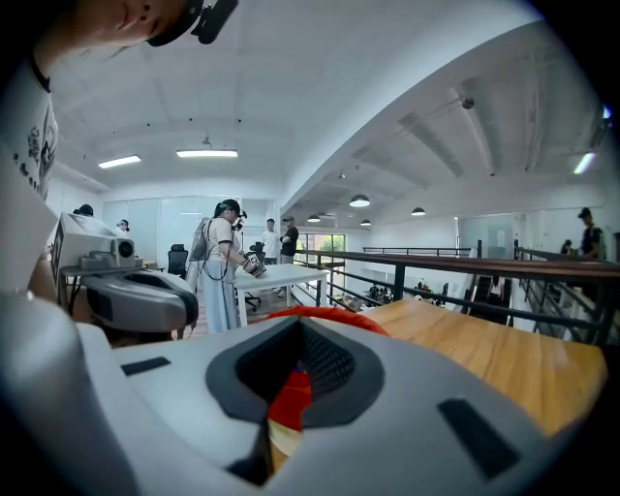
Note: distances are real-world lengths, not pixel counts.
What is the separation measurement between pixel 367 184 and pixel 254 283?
15.782ft

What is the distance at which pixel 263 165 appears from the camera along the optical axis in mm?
3372

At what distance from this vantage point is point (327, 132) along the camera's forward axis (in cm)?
160.8

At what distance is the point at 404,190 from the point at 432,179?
3.607 ft

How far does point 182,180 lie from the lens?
283.2 centimetres

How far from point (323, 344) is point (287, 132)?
131.01 inches

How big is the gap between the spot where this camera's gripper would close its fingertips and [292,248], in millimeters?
2980

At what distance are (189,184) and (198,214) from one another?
31.13 inches

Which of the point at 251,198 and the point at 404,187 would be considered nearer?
the point at 251,198

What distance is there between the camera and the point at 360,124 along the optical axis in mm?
1063

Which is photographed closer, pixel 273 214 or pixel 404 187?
pixel 273 214

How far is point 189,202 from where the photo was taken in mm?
3077

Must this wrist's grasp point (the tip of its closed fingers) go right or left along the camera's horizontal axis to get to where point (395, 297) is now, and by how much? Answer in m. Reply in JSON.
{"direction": "right", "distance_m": 0.681}

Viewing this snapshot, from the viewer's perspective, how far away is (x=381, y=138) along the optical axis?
8.042 ft

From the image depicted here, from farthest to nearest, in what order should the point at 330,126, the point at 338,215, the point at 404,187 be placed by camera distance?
the point at 338,215
the point at 404,187
the point at 330,126

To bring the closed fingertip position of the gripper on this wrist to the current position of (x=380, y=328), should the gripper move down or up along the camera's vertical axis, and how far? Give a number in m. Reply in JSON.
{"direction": "down", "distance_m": 0.067}

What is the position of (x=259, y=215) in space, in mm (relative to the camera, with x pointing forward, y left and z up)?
(4009, 1211, 883)

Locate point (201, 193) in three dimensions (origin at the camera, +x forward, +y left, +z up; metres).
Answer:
(3.108, 2.508, 1.332)

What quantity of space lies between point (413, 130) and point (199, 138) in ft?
14.143

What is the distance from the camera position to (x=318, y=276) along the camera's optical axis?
161.8 cm

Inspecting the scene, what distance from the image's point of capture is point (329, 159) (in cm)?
163.5

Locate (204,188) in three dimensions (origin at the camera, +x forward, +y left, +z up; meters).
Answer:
(3.114, 2.409, 1.450)

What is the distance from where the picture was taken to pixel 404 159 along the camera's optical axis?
3016 mm

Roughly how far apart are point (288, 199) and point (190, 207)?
250.3 cm

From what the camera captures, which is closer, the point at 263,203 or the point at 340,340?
the point at 340,340

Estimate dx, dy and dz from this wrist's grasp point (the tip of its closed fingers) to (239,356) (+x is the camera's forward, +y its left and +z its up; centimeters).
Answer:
(-5.1, 2.2, 0.2)

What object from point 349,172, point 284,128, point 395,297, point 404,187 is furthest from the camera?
point 404,187
